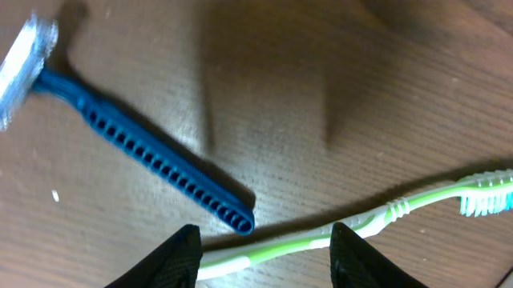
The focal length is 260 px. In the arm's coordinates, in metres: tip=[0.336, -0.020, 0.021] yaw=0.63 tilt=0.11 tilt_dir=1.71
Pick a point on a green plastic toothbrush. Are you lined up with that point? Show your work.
Green plastic toothbrush: pixel (483, 189)
Going straight down, the gripper lands at: (252, 189)
Gap right in the picture ≈ 0.107 m
Gap up in the picture ≈ 0.005 m
Picture right, in the arm's axes = (cos(yaw), sin(yaw)) = (cos(0.63), sin(0.63)) = (0.808, 0.589)
Picture up, in the arm's axes = (-sin(yaw), cos(yaw)) = (-0.589, 0.808)
Move = gap right · picture right + gap up · picture up = 0.107 · (0.808, 0.589) + 0.005 · (-0.589, 0.808) = (0.084, 0.067) m
Target = tip + move = (0.336, -0.020) + (0.084, 0.067) = (0.420, 0.047) m
Distance to move = √(0.084² + 0.067²) = 0.107 m
Lined up (within 0.02 m)? 0.107 ≥ 0.02, so no
